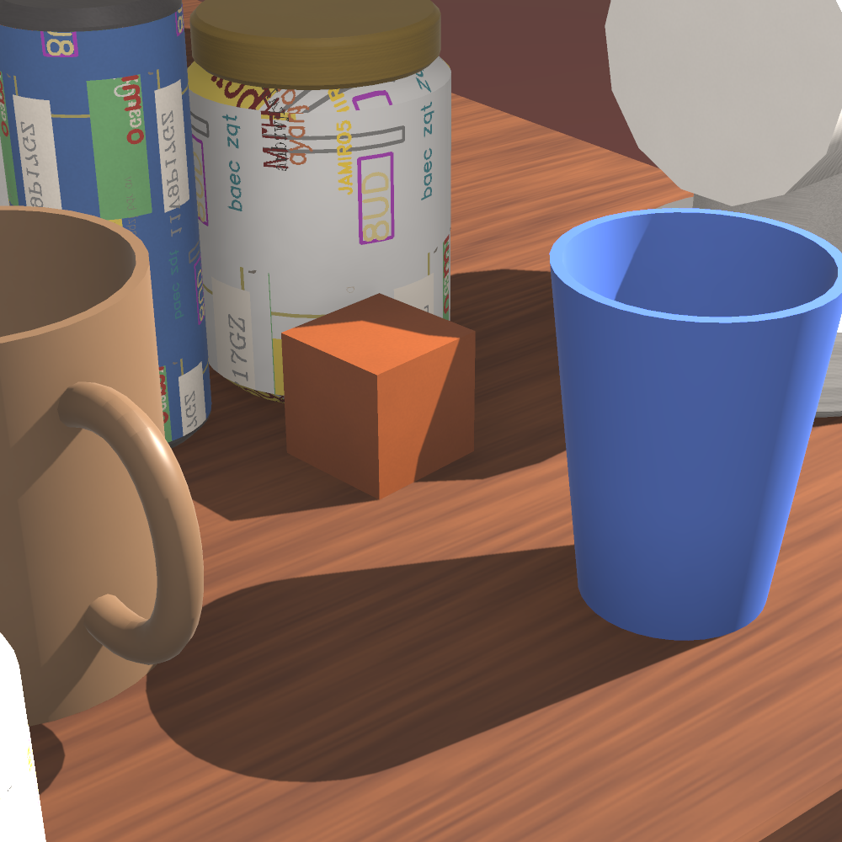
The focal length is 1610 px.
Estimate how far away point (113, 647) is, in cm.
36.0
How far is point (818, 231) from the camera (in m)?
0.496
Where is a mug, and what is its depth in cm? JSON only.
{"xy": [76, 478], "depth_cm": 35.0}
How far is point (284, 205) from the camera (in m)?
0.474
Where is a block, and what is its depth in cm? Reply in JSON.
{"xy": [379, 393], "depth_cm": 44.4}
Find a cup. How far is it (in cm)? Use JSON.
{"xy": [688, 407], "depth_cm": 36.0}
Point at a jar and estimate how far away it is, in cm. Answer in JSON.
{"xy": [316, 168], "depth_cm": 46.7}
